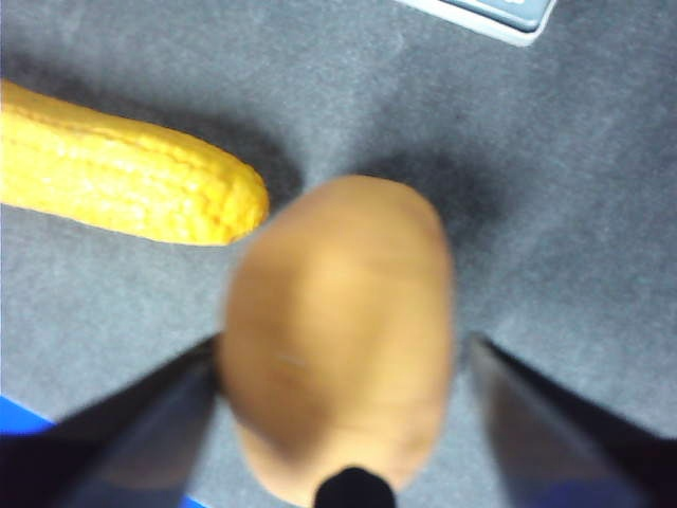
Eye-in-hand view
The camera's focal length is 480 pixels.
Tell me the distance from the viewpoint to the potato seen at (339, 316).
About 10.0 centimetres.
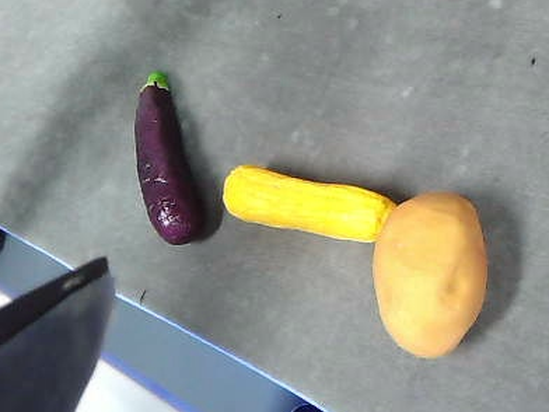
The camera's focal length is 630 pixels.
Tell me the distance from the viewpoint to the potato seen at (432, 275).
About 33.0 centimetres.
